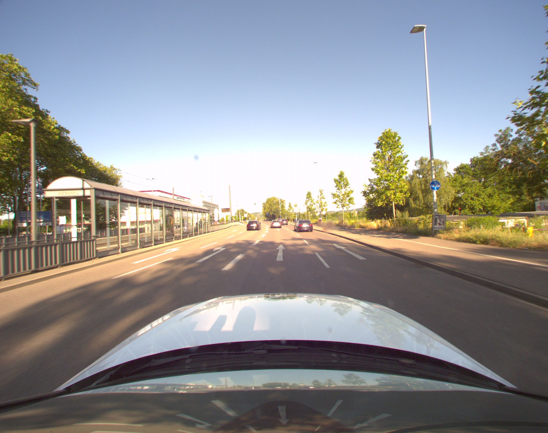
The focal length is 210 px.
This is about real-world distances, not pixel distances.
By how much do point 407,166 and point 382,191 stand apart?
312 centimetres

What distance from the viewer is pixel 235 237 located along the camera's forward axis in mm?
17990

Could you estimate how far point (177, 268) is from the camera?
6682 millimetres

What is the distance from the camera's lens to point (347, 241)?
12.9m

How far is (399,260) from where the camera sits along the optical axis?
23.2 ft

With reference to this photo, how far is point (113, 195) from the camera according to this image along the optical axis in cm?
930

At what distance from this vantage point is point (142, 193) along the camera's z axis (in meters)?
12.2

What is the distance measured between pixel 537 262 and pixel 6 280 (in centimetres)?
1379

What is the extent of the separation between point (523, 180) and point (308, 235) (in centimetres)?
3117

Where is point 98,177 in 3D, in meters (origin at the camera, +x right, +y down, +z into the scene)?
(-38.95, -8.00, 44.59)

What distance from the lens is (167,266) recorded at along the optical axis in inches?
280

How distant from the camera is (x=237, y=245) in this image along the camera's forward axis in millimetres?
12166

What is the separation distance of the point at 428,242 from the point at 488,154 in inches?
1206

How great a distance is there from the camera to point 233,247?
11.5m

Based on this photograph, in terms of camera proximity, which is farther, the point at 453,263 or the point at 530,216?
the point at 530,216

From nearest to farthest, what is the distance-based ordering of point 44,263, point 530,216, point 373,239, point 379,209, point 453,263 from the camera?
point 453,263, point 44,263, point 373,239, point 530,216, point 379,209

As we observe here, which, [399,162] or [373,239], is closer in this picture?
[373,239]

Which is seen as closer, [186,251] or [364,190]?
[186,251]

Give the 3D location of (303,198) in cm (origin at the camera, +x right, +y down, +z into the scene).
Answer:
(774, -499, 6274)

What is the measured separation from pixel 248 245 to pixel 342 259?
20.0 feet

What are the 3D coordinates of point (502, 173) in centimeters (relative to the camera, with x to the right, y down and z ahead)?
(3178, -580, 2906)

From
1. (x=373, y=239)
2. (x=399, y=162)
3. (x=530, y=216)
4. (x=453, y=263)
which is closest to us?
(x=453, y=263)

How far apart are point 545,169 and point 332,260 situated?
7.51 meters
